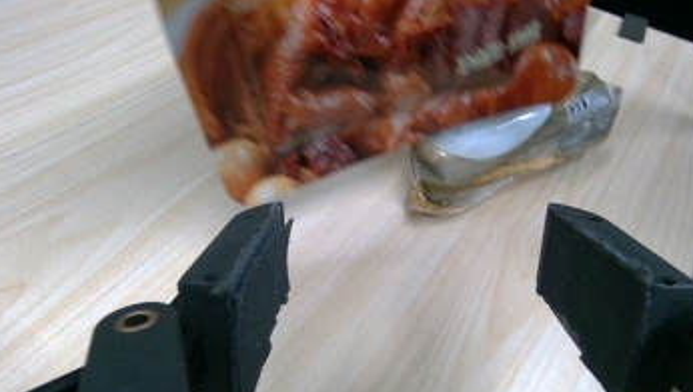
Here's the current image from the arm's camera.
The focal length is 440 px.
Where along the depth axis is the spot at pixel column 555, row 7, counting from the camera, in cm?
approximately 19.4 centimeters
Is it the spot at pixel column 415, row 163 or the spot at pixel column 579, row 327 that's farther from the camera?
the spot at pixel column 415, row 163
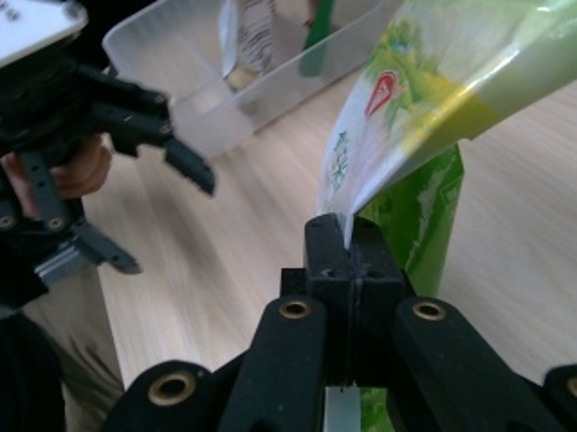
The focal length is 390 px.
Where along the depth axis is the spot at pixel column 361, row 297, counting from the camera, in cm?
approximately 7.4 centimeters
Is it the spot at pixel column 498, row 324 or the spot at pixel column 166, row 225 that's farther from the camera?
the spot at pixel column 166, row 225
